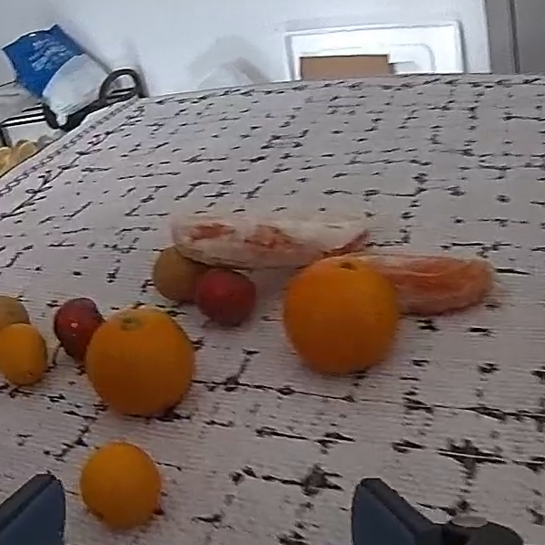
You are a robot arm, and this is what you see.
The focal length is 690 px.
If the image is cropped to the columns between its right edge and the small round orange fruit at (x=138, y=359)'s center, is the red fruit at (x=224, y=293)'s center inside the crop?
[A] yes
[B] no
A
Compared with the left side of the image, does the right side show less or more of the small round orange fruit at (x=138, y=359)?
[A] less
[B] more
A
